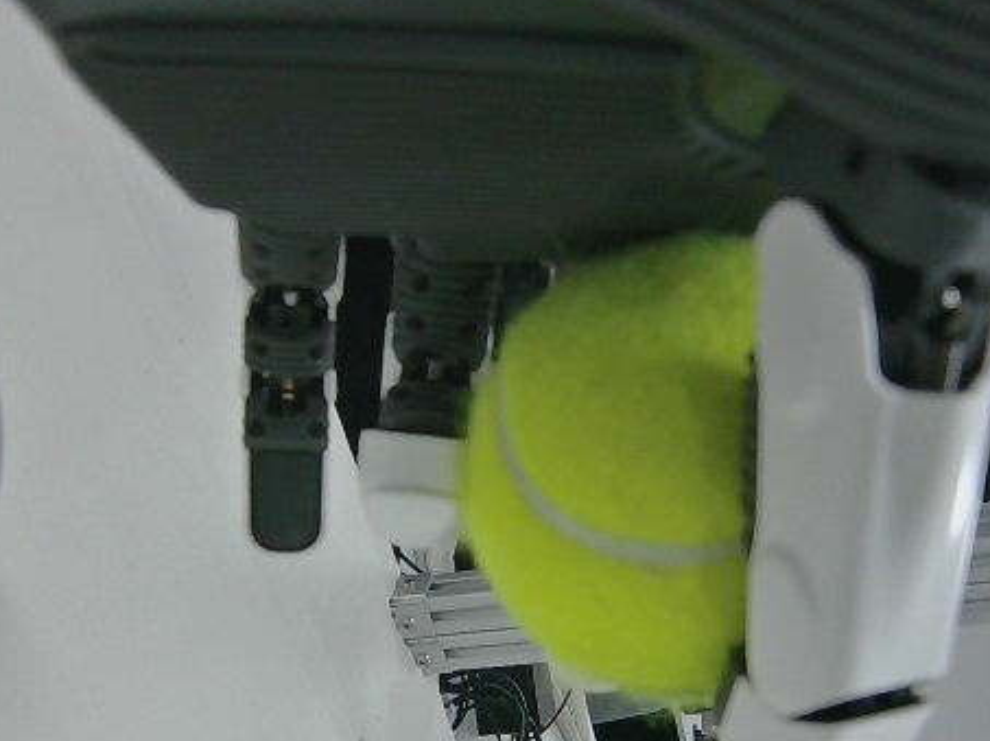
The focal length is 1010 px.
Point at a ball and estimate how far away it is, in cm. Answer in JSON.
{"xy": [610, 425], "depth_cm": 10.5}
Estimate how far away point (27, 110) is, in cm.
38.4
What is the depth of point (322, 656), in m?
0.563
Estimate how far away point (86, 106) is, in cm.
42.0
